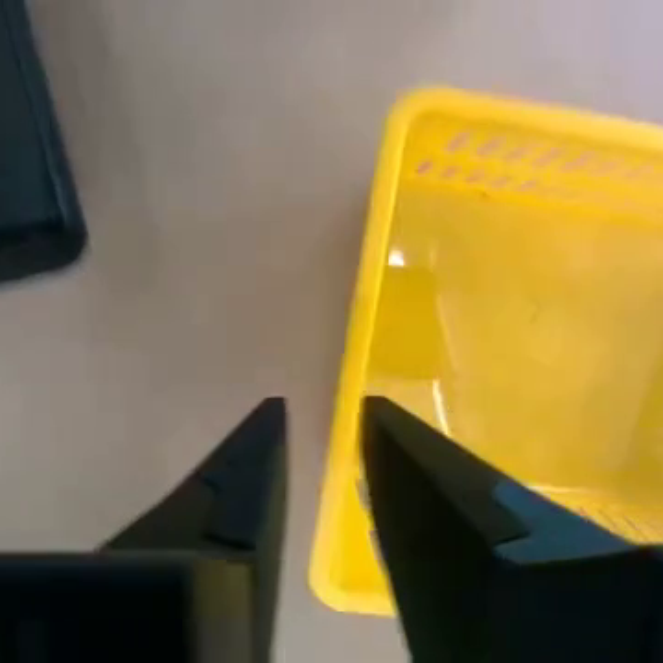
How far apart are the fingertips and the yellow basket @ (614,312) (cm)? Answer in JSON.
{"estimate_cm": 11.5}
